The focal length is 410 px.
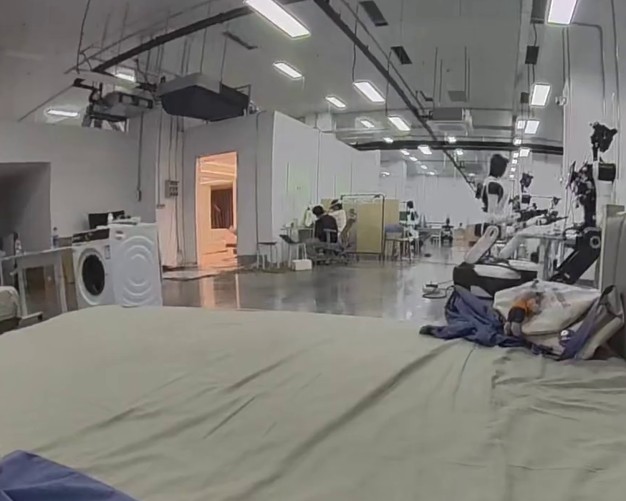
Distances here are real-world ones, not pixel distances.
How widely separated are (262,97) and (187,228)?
2973mm

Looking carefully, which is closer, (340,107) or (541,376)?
(541,376)

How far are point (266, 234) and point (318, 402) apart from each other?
7.017m

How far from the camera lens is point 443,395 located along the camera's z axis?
590mm

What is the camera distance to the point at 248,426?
532mm

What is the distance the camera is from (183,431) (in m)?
0.521

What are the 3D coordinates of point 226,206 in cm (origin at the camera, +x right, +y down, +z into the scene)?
(-170.2, -90.2, 806.3)

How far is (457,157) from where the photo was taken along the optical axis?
723.8 centimetres

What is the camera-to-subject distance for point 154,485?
389mm

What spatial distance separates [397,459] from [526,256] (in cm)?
482.9

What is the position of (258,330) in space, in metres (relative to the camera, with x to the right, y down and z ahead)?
(-0.153, 0.210, 1.102)

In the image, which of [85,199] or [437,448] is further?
[85,199]

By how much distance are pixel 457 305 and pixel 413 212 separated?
6.378m

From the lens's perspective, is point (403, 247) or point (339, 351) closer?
point (339, 351)

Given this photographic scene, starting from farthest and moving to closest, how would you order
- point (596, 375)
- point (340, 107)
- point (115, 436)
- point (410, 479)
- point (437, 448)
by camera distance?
point (340, 107) > point (596, 375) > point (115, 436) > point (437, 448) > point (410, 479)

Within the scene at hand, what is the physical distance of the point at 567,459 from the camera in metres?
0.362

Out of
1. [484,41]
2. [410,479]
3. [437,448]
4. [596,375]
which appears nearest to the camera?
[410,479]

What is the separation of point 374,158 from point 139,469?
26.108ft

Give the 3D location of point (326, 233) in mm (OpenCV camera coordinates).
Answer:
(233, -313, 7493)

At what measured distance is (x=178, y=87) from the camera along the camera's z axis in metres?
6.978

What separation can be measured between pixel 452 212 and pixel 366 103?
2.895 meters

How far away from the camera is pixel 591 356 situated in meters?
0.709

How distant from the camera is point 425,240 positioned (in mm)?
7225
